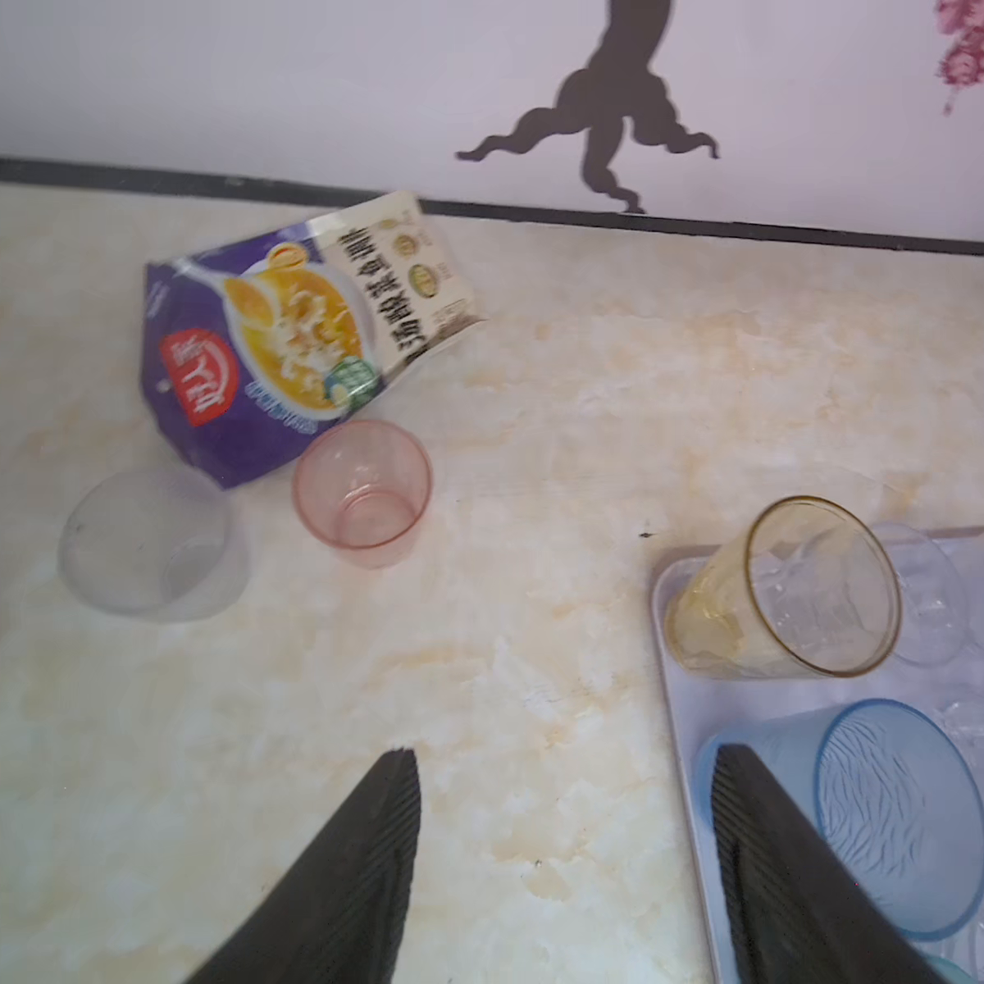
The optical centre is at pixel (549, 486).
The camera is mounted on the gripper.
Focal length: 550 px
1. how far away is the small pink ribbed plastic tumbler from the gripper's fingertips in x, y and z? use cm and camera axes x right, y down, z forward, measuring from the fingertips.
[-13.3, -4.7, 27.7]
